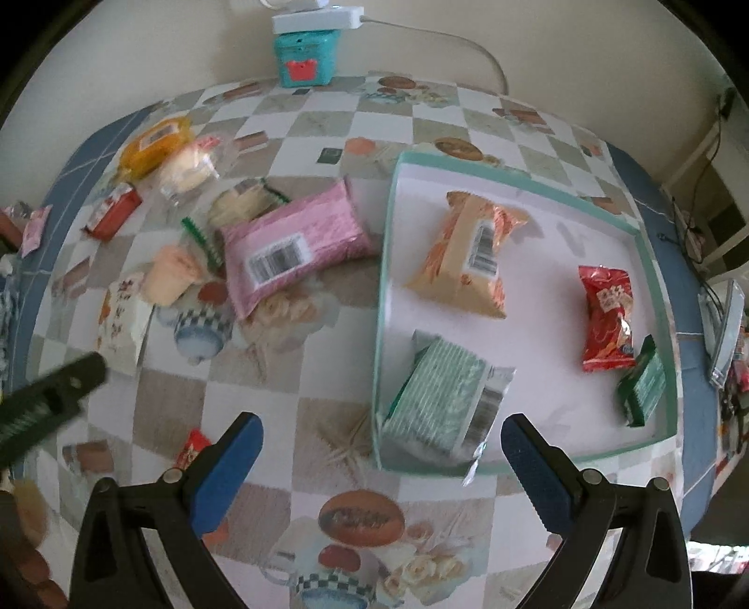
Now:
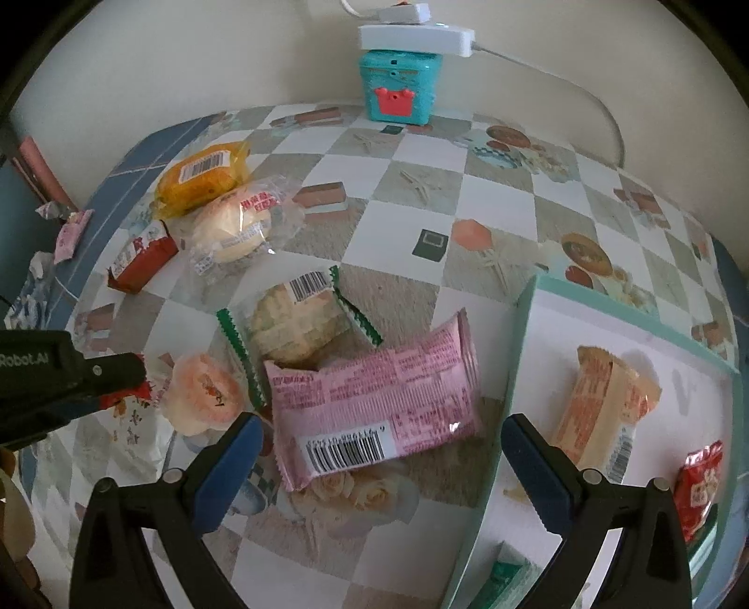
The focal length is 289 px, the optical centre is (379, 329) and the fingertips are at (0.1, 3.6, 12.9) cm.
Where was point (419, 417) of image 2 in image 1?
[321, 227]
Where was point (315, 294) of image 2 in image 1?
[250, 189]
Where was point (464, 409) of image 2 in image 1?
[352, 223]
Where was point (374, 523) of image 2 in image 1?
[308, 332]
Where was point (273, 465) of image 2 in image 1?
[228, 305]
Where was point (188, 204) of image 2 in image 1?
[146, 168]
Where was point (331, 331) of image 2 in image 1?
[262, 205]
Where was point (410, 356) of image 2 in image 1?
[311, 196]
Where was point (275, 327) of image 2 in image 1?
[225, 212]
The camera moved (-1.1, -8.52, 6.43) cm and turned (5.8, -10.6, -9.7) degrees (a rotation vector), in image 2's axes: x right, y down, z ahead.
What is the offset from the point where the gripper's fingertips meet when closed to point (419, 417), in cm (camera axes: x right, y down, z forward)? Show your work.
Match in image 1: (321, 227)
Lens distortion: too large to triangulate
Estimated depth ≈ 11.6 cm
Right of the camera ≈ 1.7 cm
Down from the camera ≈ 3.7 cm
Offset = (right, down, depth) - fingertips = (1.7, 3.7, 11.6) - (0.1, 3.6, 12.9) = (1.6, 0.1, -1.3) cm
Would closing now pinch that exact spot? yes
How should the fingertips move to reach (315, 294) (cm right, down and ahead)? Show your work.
Match in image 1: (250, 189)
Lens distortion: too large to triangulate
Estimated depth ≈ 15.5 cm
Right of the camera = (x - centre x) · depth / focal length = (315 - 379) · 15.5 / 289 = -3.4 cm
Down from the camera = (y - centre y) · depth / focal length = (294 - 329) · 15.5 / 289 = -1.9 cm
Offset = (right, down, depth) - fingertips = (-3.4, -1.9, 15.5) - (0.1, 3.6, 12.9) = (-3.5, -5.5, 2.6) cm
Would closing now pinch that exact spot? no
